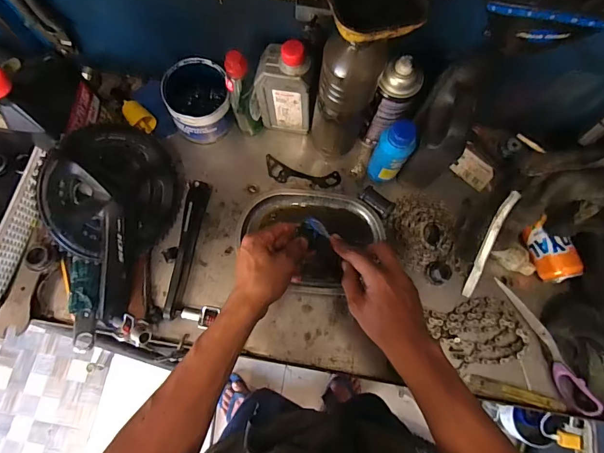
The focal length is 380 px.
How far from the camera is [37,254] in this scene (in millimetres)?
549

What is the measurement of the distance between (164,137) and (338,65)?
1.171 feet

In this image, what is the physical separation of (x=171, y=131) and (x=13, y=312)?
1.167 ft

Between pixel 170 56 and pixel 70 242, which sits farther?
pixel 170 56

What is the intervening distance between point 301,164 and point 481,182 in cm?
30.2

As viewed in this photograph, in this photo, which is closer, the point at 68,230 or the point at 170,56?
the point at 68,230

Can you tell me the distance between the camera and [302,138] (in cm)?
64.3

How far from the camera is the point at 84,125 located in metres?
0.491

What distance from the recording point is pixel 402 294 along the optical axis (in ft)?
1.441

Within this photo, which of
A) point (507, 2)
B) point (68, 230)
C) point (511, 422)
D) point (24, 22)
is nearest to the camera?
point (507, 2)

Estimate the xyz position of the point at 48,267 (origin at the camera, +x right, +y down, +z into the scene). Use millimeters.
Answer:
(-366, 57, 557)

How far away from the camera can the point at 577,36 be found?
1.327 feet

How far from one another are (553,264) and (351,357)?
320 mm

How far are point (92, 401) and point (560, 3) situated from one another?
5.112ft

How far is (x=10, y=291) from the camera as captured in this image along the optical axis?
0.569 m

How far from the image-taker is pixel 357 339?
56.1cm

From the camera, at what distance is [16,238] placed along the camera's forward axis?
0.561 m

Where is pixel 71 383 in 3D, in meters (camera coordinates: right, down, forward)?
(-0.773, 0.522, 1.319)

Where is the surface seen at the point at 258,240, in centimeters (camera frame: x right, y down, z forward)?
(-5.3, 1.6, 46.9)

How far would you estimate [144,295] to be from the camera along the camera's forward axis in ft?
1.843

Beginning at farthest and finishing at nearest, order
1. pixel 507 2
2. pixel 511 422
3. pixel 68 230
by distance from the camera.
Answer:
1. pixel 511 422
2. pixel 68 230
3. pixel 507 2

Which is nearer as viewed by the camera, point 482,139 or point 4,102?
point 4,102

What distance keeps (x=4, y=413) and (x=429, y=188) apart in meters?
1.527
